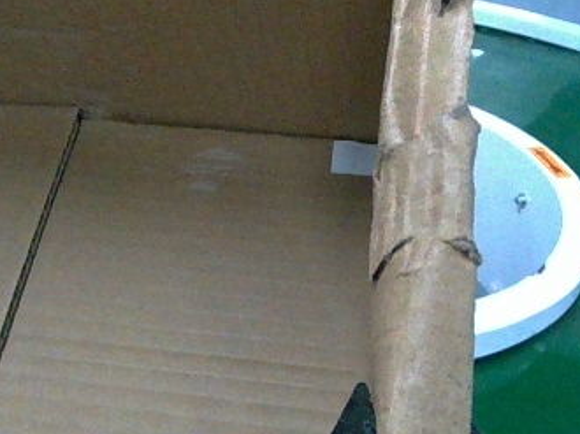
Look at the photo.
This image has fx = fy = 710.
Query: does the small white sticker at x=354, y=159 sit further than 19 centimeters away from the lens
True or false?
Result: True
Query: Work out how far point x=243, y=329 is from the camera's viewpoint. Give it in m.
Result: 0.278 meters
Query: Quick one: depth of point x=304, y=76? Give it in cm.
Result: 28.5 centimeters
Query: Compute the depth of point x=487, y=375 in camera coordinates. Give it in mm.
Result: 605 millimeters
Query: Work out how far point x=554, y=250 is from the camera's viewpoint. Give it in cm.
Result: 71.8 centimeters
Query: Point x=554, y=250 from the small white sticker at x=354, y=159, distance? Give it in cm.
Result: 47.6 centimeters
